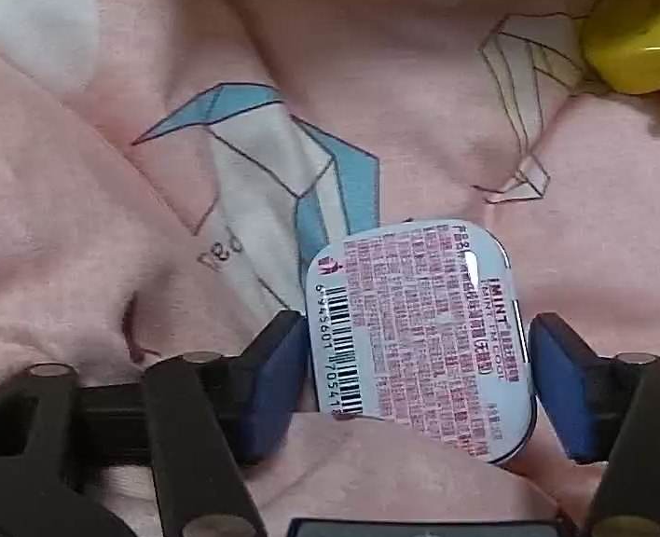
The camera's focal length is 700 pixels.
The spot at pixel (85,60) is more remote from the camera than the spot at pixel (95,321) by 48 mm.
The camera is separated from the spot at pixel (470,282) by 143 mm.
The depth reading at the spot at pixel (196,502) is 72 mm.
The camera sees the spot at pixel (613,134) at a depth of 206 mm.
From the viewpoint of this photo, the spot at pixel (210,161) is 184 mm away.
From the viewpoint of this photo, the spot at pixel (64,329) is 116 mm away.
